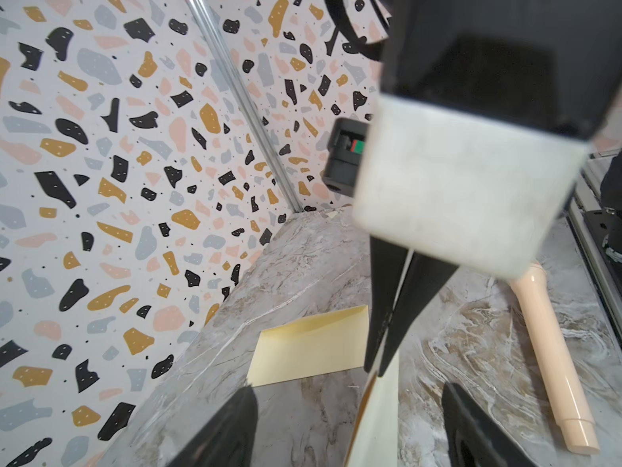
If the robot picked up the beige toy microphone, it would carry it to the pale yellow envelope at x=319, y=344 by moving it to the left in the frame.
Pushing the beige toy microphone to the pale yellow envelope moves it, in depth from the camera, farther
